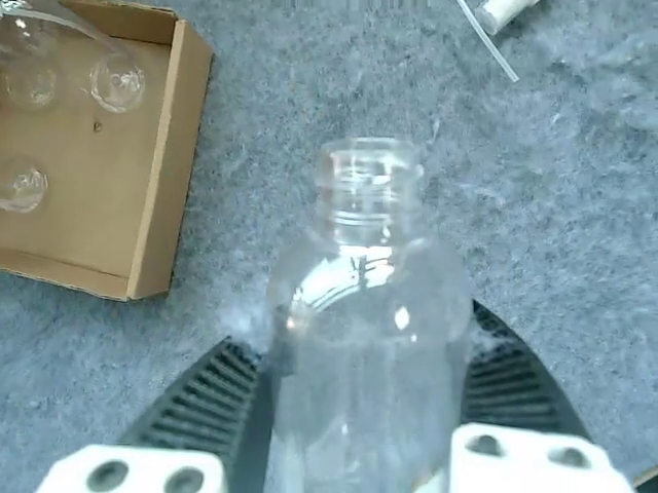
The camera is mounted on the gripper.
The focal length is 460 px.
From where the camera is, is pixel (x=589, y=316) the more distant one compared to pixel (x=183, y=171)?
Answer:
No.
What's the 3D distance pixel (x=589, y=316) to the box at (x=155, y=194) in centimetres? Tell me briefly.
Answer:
~24.8 centimeters
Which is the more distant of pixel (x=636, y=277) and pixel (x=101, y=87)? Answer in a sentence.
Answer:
The farther one is pixel (x=101, y=87).
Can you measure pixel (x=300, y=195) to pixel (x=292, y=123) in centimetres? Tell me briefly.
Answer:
About 4.4 centimeters apart.
